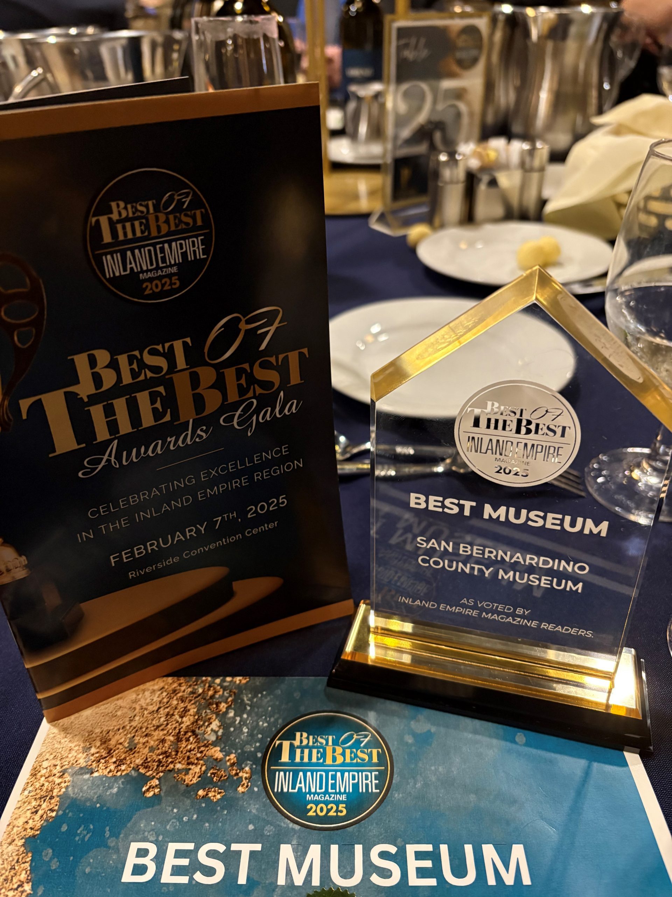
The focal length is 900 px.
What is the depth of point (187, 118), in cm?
47.0
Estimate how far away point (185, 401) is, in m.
0.52
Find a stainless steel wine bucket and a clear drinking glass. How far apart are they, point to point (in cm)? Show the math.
Stainless steel wine bucket: at (106, 59), depth: about 106.7 cm
Clear drinking glass: at (236, 52), depth: about 84.8 cm
Offset across the image: about 19.7 cm
Depth offset = 106.7 - 84.8 = 21.9 cm
Straight-line distance = sqrt(offset across the image^2 + depth offset^2) = sqrt(19.7^2 + 21.9^2) = 29.5 cm
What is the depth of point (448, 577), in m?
0.55
